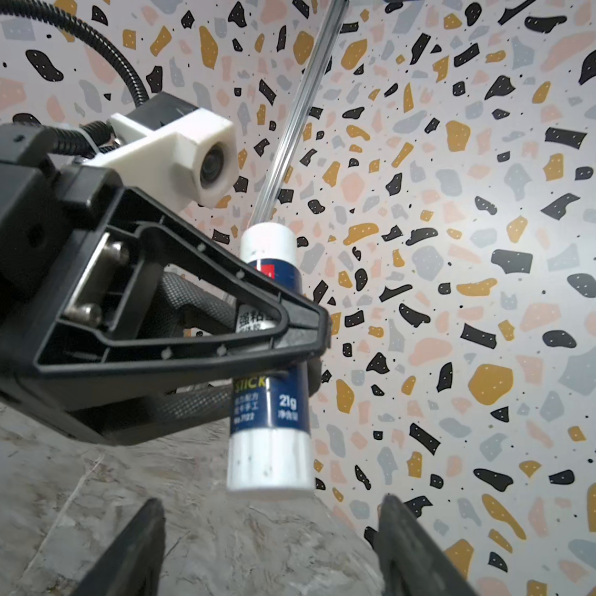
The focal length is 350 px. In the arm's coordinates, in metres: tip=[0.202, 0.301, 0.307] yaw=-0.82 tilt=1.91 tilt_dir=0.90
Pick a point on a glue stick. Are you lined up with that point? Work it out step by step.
Glue stick: pixel (271, 435)
Where the gripper would land if it went straight down: (268, 514)
Error right in the picture ≈ -0.006 m
Error up in the picture ≈ 0.005 m
Picture right, in the arm's axes = (cos(yaw), sin(yaw)) = (cos(-0.82), sin(-0.82)) = (0.682, -0.731)
Picture up, in the arm's axes = (-sin(yaw), cos(yaw)) = (0.731, 0.682)
Move = error right × picture right + error up × picture up = -0.006 × (0.682, -0.731) + 0.005 × (0.731, 0.682) = (0.000, 0.008) m
Target = tip + move = (0.202, 0.301) + (0.000, 0.008) = (0.202, 0.309) m
Distance to move = √(0.000² + 0.008²) = 0.008 m
Lined up (within 0.02 m)? 0.008 < 0.02, so yes
